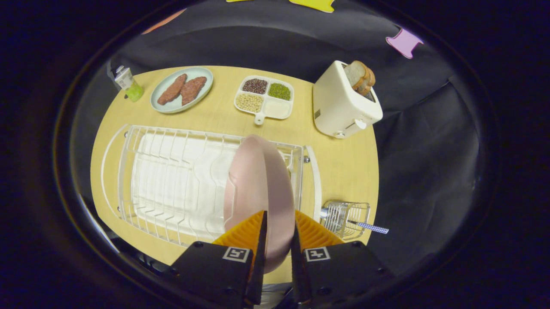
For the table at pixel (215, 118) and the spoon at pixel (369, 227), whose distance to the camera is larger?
I'd go with the table.
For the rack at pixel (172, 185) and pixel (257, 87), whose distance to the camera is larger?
I'd go with pixel (257, 87).
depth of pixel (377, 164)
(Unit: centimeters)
45.4cm or so.
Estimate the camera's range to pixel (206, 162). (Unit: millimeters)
Looks like 277mm.
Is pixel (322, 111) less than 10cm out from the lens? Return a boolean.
false
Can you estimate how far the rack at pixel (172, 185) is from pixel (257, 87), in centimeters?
Just about 38.4cm.
